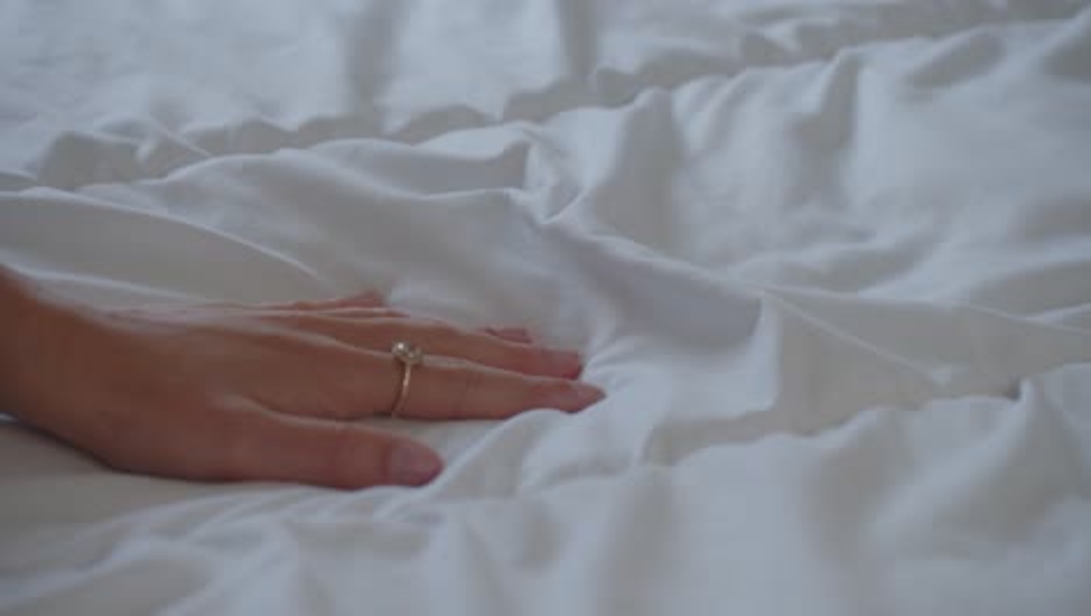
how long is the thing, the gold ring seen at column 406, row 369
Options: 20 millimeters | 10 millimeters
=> 20 millimeters
